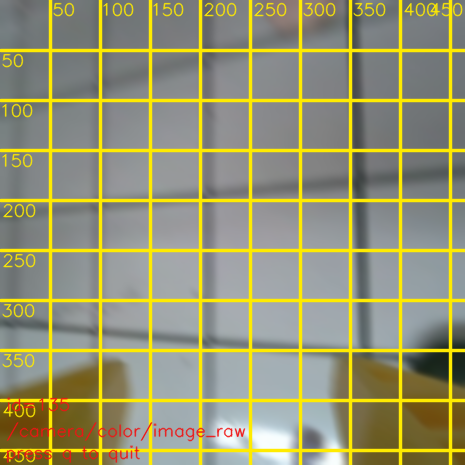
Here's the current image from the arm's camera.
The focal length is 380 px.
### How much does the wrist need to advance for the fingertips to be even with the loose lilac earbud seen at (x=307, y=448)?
7.9 centimeters

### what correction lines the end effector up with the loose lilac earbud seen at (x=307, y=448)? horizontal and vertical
right by 4.9 centimeters / down by 14.2 centimeters

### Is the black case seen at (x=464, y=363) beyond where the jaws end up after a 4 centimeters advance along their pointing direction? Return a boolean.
true

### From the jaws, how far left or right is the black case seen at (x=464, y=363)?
right by 11.9 centimeters

